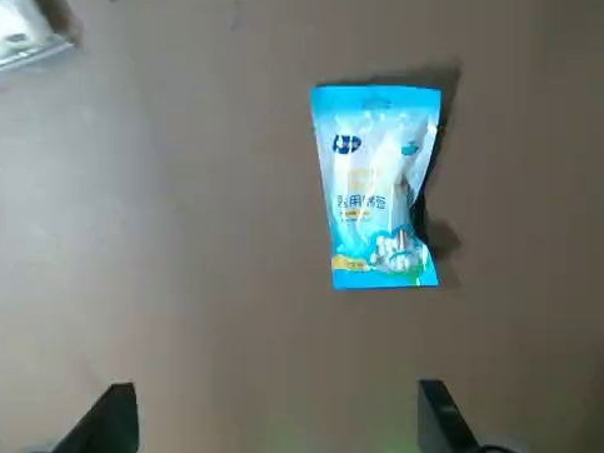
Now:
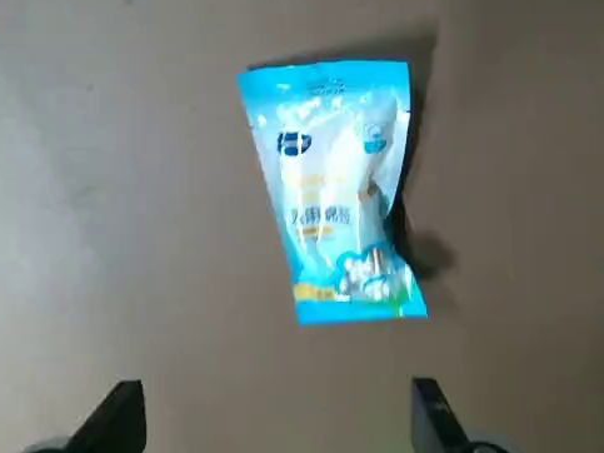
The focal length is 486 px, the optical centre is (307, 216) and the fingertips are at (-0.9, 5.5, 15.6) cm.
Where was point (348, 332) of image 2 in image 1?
[372, 296]
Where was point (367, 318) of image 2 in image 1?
[389, 285]
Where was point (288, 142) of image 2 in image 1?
[342, 142]
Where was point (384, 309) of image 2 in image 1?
[404, 279]
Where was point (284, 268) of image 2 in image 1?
[326, 242]
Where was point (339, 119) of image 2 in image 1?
[384, 128]
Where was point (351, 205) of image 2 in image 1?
[387, 194]
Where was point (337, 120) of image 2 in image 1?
[382, 129]
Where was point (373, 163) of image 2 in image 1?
[407, 163]
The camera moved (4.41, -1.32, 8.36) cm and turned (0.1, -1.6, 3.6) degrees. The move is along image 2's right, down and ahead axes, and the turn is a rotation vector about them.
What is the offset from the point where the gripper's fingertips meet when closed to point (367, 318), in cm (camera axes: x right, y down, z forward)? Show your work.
In image 1: (389, 285)
Lens distortion: small
Without the rotation = (389, 285) rotated by (-0.1, 1.6, -3.6) degrees = (407, 280)
Disparity in x = 407 − 367 = 40 px
Pixels from centre = 407 − 307 = 100 px
Depth = (focal length × move right − pixels from centre × move ahead) ÷ disparity = (486 × 4.41 − 100 × 8.36) ÷ 40 = (2143.26 − 836) ÷ 40 = 1307.26 ÷ 40 = 32.7 cm
Right of the camera = (x − centre x) × depth ÷ focal length = (367 − 307) × 32.7 ÷ 486 = 4.0 cm
Down from the camera = (y − centre y) × depth ÷ focal length = (318 − 216) × 32.7 ÷ 486 = 6.9 cm
Offset = (right, down, depth) − fingertips = (4.0, 6.9, 32.7) − (-0.9, 5.5, 15.6) = (4.9, 1.4, 17.1) cm
Between the fingers? no
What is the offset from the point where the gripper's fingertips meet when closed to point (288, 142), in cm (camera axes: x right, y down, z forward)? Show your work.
In image 1: (342, 142)
Lens distortion: small
Without the rotation = (342, 142) rotated by (-0.1, 1.6, -3.6) degrees = (351, 140)
Disparity in x = 351 − 288 = 63 px
Pixels from centre = 351 − 307 = 44 px
Depth = (focal length × move right − pixels from centre × move ahead) ÷ disparity = (486 × 4.41 − 44 × 8.36) ÷ 63 = (2143.26 − 367.84) ÷ 63 = 1775.42 ÷ 63 = 28.2 cm
Right of the camera = (x − centre x) × depth ÷ focal length = (288 − 307) × 28.2 ÷ 486 = -1.1 cm
Down from the camera = (y − centre y) × depth ÷ focal length = (142 − 216) × 28.2 ÷ 486 = -4.3 cm
Offset = (right, down, depth) − fingertips = (-1.1, -4.3, 28.2) − (-0.9, 5.5, 15.6) = (-0.2, -9.8, 12.6) cm
Between the fingers? no
